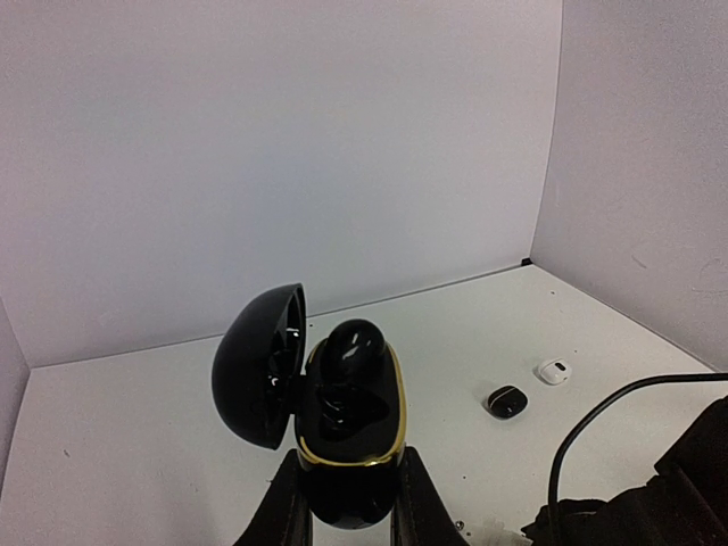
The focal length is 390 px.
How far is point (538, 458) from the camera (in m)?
0.393
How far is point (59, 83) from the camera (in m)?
0.365
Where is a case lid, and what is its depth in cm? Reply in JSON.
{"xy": [258, 357], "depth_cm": 8.5}
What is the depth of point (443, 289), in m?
0.792
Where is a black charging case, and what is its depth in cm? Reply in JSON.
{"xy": [349, 465], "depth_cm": 7.5}
